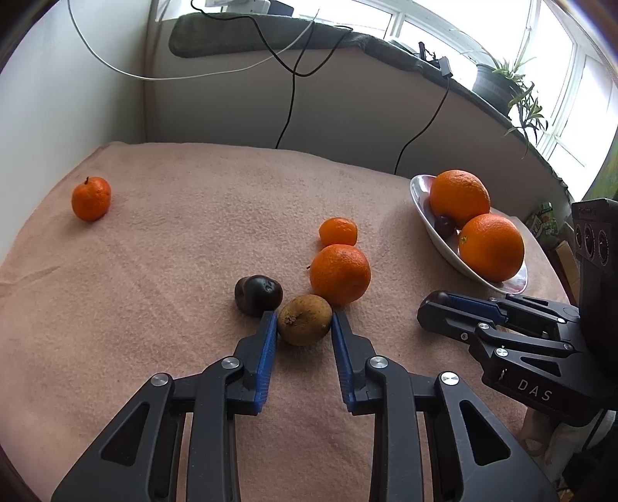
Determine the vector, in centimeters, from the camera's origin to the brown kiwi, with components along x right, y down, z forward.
0.0, 3.1, 11.3
